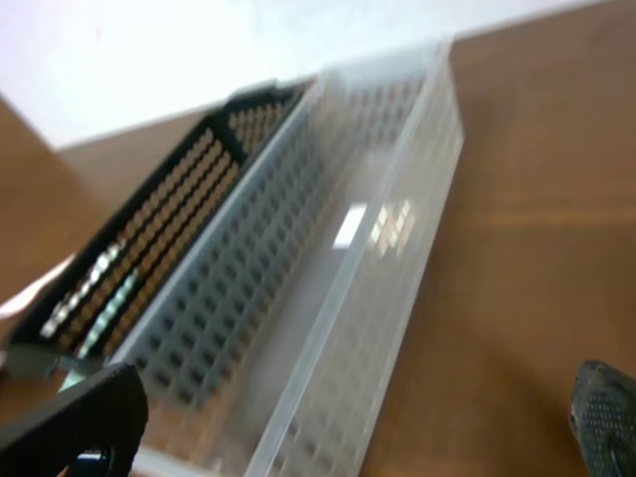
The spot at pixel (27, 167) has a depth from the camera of 98.0 cm.
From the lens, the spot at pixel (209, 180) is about 46.5 cm away.
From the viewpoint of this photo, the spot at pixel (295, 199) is 35.8 cm away.
